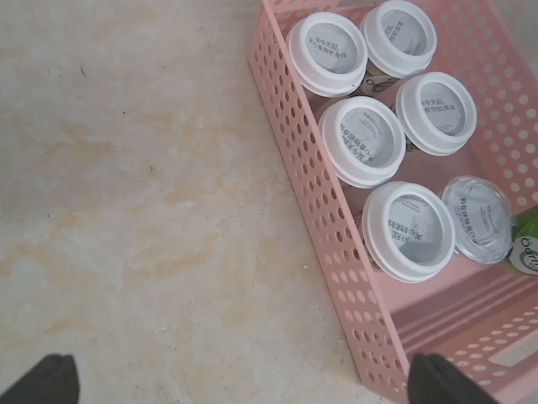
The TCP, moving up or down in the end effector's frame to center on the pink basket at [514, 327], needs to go 17.5 cm down.
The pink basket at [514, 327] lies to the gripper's right.
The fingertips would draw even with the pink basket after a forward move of 15.2 cm.
